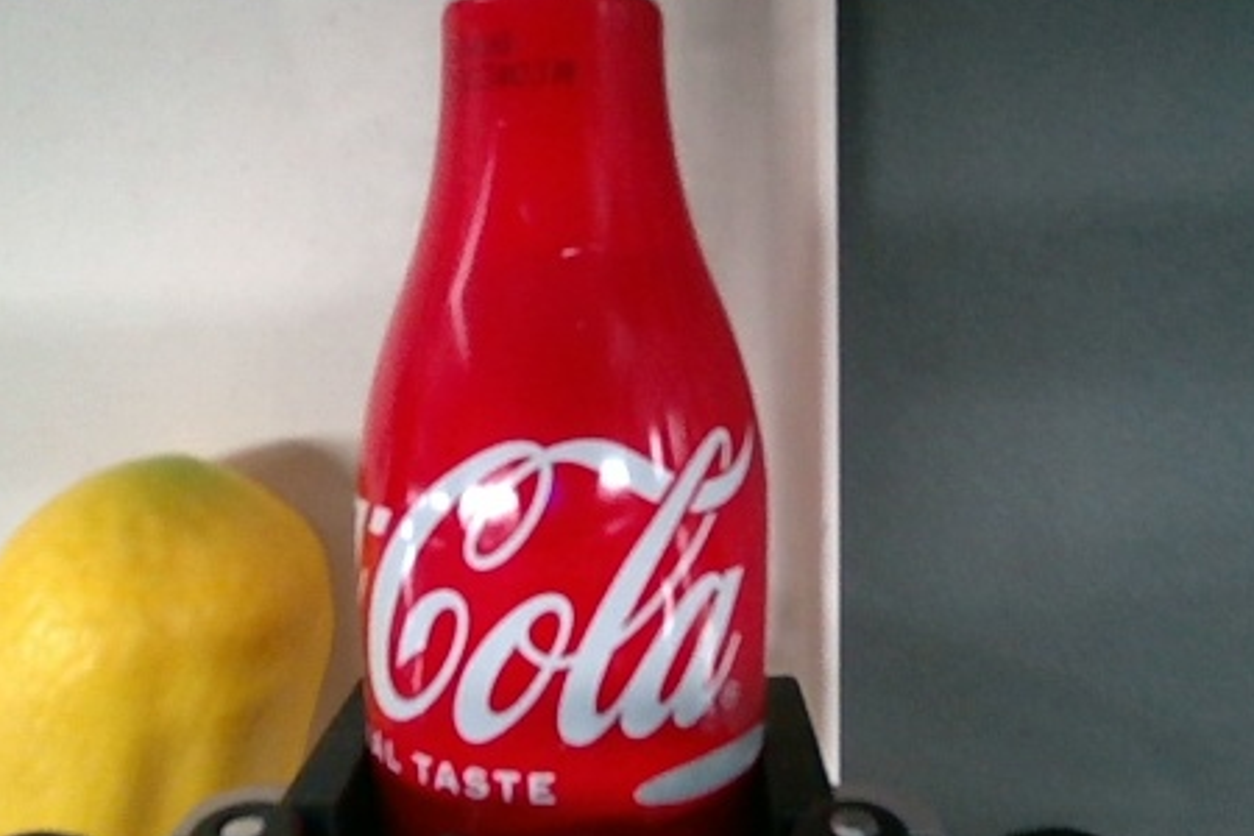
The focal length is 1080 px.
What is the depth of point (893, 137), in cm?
18.4
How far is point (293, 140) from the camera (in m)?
0.187
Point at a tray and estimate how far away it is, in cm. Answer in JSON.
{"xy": [82, 23], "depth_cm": 18.5}
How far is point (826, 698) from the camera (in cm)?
19.4
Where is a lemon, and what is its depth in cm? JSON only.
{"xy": [151, 636], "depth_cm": 15.0}
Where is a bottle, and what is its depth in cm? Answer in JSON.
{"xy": [558, 472], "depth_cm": 11.0}
